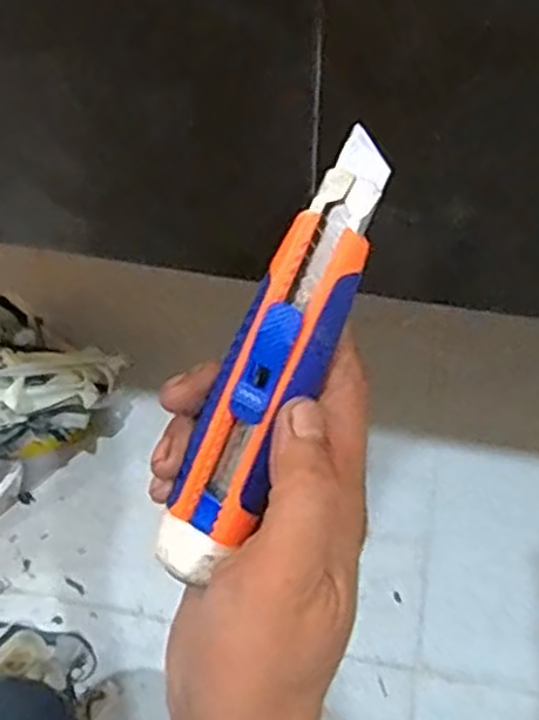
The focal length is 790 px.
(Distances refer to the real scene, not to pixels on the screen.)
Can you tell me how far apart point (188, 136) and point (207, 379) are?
100 mm

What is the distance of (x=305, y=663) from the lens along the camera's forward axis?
0.235m

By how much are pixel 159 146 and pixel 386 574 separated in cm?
69.3

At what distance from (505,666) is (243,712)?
681mm

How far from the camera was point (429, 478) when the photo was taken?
3.105 feet

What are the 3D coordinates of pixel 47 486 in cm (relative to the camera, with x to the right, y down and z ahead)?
(-27.6, 15.8, 98.0)

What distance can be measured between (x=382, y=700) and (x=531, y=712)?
0.156 metres

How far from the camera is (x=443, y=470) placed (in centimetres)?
95.3

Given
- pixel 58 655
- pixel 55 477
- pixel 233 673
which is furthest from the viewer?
pixel 55 477

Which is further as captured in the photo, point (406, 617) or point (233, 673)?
point (406, 617)

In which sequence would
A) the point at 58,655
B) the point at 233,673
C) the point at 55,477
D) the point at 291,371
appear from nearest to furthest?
the point at 233,673
the point at 291,371
the point at 58,655
the point at 55,477

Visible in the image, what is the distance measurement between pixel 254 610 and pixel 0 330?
0.832 m

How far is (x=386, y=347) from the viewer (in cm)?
105.1

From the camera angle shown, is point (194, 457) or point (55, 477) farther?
point (55, 477)

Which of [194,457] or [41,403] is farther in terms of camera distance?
[41,403]

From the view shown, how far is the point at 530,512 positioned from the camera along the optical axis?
0.921 m

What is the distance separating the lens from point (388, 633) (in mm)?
861

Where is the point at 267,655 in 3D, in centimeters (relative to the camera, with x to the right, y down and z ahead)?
(-0.1, 8.8, 23.2)

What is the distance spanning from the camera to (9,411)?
927 millimetres

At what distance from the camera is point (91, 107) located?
0.980 feet

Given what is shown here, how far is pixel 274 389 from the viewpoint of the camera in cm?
26.3

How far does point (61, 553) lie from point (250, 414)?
746 mm

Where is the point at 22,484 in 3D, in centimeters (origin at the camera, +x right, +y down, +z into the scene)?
(-30.7, 15.5, 98.0)
